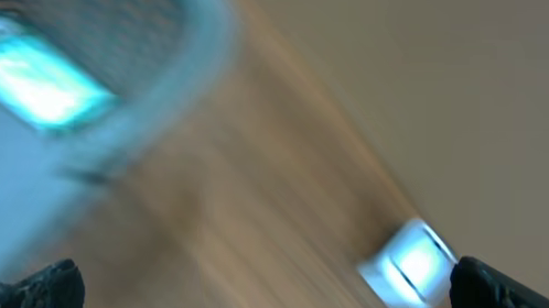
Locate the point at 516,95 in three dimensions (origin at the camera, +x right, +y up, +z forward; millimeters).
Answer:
(313, 76, 463)

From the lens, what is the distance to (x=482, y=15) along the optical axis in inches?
17.01

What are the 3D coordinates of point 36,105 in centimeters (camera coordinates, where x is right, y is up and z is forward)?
(-28.5, 5.9, 42.2)

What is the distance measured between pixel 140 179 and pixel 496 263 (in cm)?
64.1

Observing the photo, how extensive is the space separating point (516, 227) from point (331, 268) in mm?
311

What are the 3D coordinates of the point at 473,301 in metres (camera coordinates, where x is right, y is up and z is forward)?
(0.045, -0.033, 0.081)

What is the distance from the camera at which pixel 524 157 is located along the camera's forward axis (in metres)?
0.508

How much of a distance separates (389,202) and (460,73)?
0.919 feet

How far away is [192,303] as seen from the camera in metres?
0.473

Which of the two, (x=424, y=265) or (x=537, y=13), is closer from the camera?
(x=537, y=13)

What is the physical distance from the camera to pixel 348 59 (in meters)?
0.600

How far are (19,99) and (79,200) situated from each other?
0.457 ft

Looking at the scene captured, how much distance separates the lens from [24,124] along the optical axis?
41.1cm

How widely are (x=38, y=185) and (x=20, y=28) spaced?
197 mm

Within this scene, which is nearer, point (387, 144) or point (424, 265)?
point (424, 265)

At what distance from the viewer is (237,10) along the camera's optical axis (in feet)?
2.124

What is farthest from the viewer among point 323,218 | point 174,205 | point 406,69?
point 323,218

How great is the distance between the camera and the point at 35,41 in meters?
0.435

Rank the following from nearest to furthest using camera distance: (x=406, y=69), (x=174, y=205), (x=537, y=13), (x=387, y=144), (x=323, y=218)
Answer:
(x=537, y=13)
(x=174, y=205)
(x=406, y=69)
(x=323, y=218)
(x=387, y=144)

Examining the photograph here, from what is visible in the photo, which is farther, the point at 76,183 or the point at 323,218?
the point at 323,218

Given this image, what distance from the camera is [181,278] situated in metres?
0.475

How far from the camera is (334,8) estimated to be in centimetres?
55.6

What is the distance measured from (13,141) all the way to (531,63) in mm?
616
